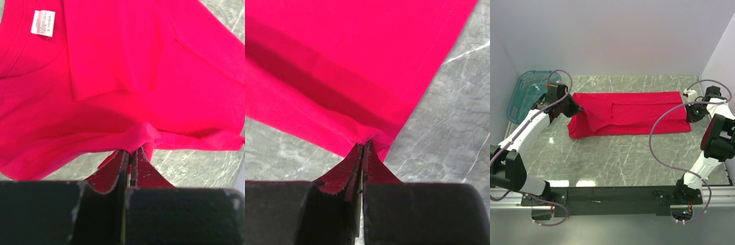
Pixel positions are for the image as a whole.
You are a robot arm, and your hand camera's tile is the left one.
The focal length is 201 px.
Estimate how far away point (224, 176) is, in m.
0.674
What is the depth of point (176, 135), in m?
0.432
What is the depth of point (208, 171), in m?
0.590
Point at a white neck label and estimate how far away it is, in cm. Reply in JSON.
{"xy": [43, 23], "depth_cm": 20.9}
